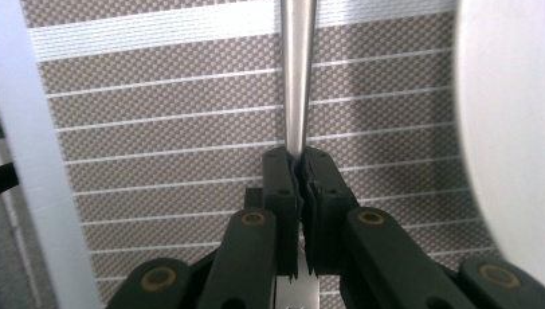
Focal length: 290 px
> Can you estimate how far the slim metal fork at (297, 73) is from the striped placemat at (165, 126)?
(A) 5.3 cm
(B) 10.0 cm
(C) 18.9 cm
A
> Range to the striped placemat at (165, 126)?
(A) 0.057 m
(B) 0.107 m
B
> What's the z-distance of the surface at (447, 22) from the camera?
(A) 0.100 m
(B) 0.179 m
A
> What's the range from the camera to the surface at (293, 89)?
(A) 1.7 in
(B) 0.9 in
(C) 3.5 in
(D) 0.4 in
C
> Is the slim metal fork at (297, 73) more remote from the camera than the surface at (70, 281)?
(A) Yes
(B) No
B
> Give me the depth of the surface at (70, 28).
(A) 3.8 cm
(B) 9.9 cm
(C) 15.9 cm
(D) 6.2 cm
B
